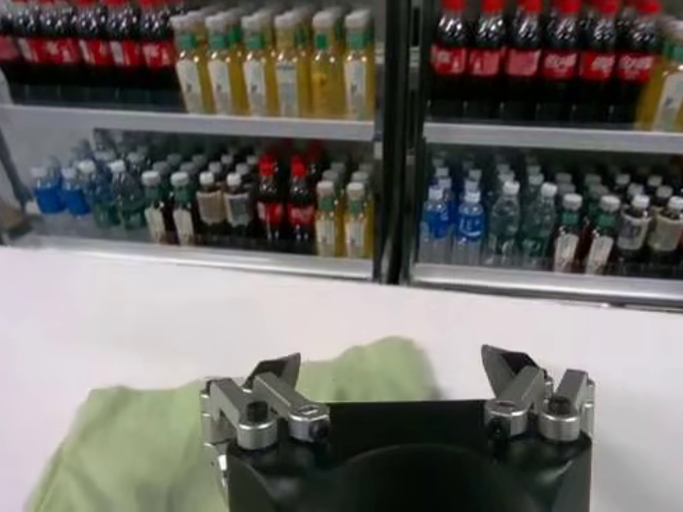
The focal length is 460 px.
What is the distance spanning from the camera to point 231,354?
0.854ft

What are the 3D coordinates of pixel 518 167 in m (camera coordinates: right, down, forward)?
(0.432, -0.215, 1.094)

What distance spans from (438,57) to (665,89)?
0.436 meters

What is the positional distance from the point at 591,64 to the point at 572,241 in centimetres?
36.2

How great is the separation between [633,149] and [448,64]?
403mm

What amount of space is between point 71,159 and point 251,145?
46.8 centimetres

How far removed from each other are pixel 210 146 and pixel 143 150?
0.544 feet

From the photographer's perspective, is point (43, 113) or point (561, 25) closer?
point (561, 25)

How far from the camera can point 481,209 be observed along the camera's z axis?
1.000 m

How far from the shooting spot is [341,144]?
47.17 inches

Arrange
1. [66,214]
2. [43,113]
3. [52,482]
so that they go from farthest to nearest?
[66,214]
[43,113]
[52,482]

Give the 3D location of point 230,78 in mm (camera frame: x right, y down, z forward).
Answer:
(-230, -370, 990)

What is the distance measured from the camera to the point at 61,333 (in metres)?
0.282

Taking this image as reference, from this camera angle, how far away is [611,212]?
36.83 inches

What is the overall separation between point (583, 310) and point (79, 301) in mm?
321

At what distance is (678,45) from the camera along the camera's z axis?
0.793 meters

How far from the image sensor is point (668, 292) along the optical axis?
927mm

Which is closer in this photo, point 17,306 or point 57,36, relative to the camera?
point 17,306

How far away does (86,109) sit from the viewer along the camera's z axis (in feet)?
3.482

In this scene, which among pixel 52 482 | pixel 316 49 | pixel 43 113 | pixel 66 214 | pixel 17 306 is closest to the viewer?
pixel 52 482

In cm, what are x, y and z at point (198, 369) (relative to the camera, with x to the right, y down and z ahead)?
(-7.6, 6.0, 25.2)

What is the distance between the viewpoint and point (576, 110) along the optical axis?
2.910 feet

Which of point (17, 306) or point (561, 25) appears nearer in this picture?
point (17, 306)
